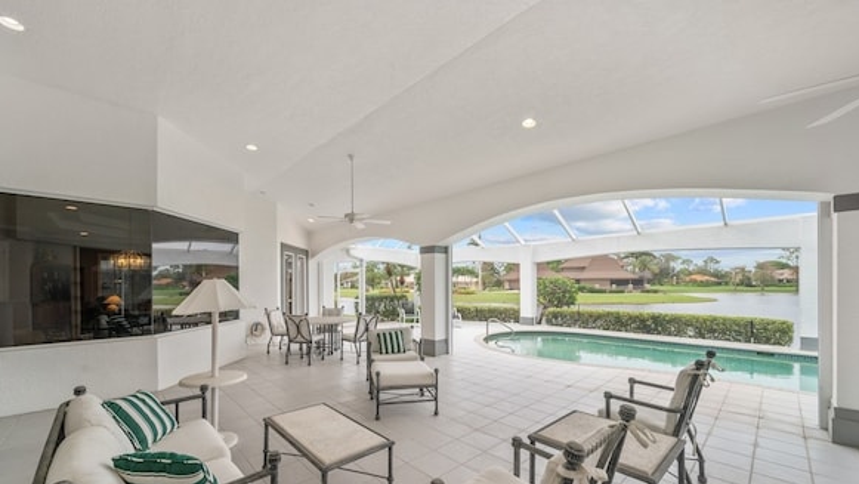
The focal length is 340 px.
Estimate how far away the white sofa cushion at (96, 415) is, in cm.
166.4
